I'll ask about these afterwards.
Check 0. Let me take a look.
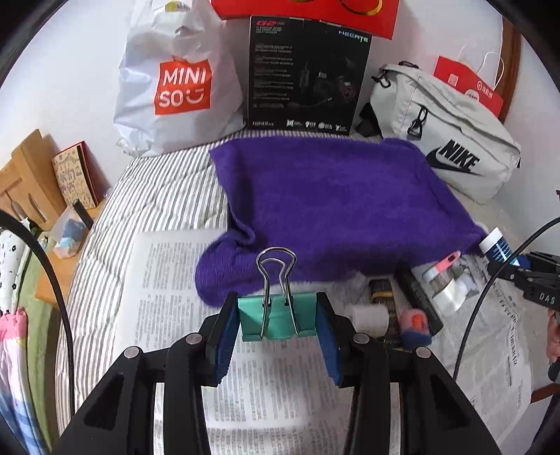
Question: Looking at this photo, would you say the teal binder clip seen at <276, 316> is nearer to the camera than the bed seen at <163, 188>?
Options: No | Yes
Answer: Yes

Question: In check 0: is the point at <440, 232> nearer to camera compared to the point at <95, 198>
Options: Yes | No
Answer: Yes

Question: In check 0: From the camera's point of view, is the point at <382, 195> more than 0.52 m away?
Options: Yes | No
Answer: No

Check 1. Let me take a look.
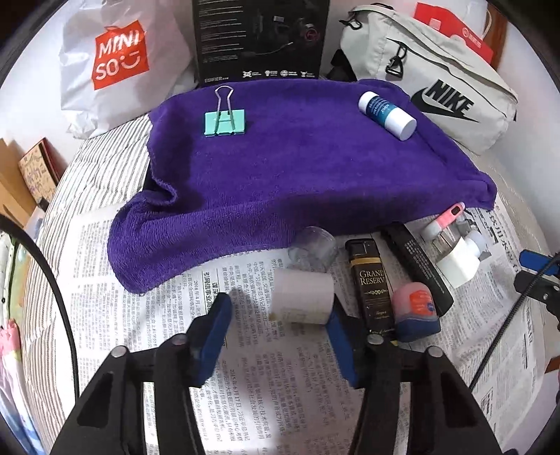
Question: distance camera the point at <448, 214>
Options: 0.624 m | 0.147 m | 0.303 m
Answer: 0.147 m

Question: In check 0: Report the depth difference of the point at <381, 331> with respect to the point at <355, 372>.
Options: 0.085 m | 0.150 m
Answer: 0.085 m

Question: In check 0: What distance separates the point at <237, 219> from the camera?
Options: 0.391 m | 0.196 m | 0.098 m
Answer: 0.196 m

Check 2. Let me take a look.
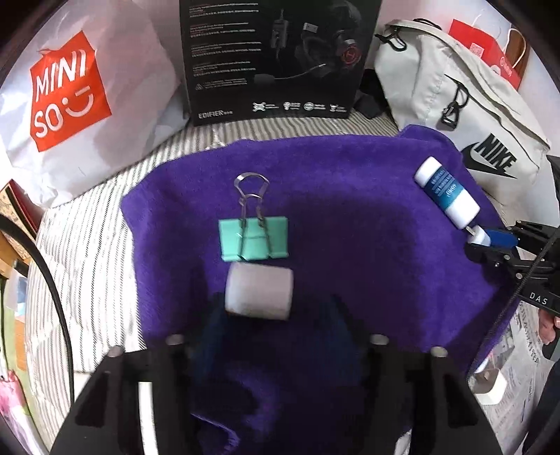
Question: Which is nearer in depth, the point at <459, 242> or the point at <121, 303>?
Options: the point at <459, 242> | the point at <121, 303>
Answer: the point at <121, 303>

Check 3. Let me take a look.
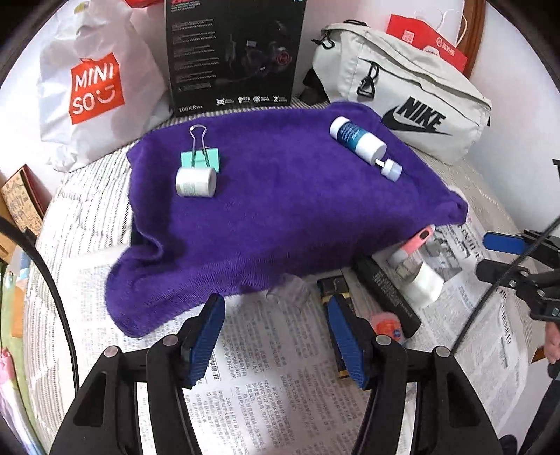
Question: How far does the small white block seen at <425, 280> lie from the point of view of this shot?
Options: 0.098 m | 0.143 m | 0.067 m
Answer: 0.143 m

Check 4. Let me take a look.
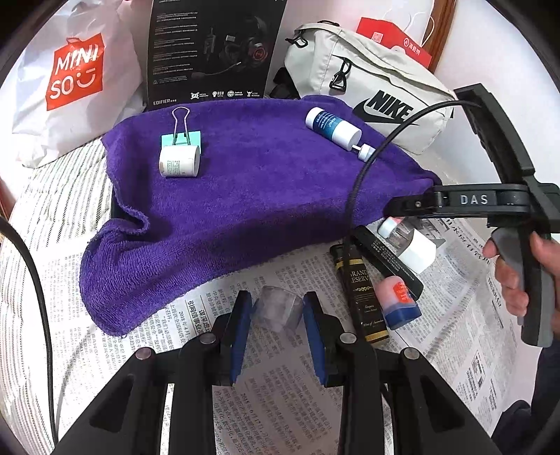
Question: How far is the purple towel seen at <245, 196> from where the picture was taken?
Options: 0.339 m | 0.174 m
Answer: 0.174 m

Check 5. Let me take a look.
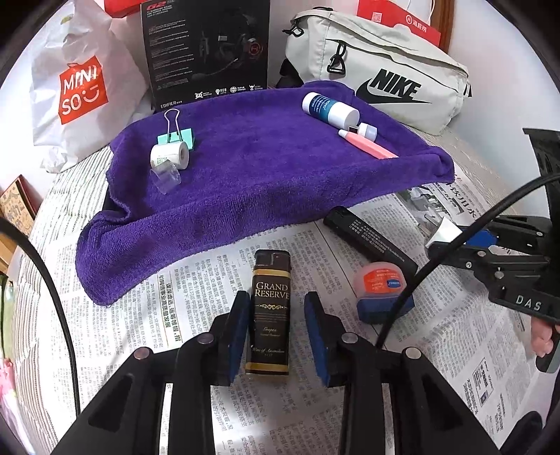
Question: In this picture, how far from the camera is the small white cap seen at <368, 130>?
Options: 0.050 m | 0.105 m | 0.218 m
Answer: 0.218 m

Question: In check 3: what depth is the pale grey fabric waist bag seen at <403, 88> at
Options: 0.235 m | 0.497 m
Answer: 0.235 m

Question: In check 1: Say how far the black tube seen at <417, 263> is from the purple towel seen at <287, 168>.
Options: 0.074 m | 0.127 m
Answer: 0.127 m

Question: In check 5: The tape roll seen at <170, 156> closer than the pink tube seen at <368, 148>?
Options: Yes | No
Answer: Yes

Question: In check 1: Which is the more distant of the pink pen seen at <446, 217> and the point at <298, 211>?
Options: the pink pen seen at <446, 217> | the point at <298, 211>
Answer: the pink pen seen at <446, 217>

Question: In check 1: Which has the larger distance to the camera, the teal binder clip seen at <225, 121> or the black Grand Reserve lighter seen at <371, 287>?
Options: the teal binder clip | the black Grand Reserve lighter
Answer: the teal binder clip

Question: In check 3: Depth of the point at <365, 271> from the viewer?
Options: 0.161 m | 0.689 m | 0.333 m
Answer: 0.161 m

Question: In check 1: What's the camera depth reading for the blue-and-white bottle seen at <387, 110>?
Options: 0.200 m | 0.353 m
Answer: 0.200 m

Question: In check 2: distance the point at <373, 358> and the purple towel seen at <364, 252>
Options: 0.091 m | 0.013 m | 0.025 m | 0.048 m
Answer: 0.091 m

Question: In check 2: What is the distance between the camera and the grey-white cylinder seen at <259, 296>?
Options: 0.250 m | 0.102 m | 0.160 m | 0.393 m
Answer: 0.102 m

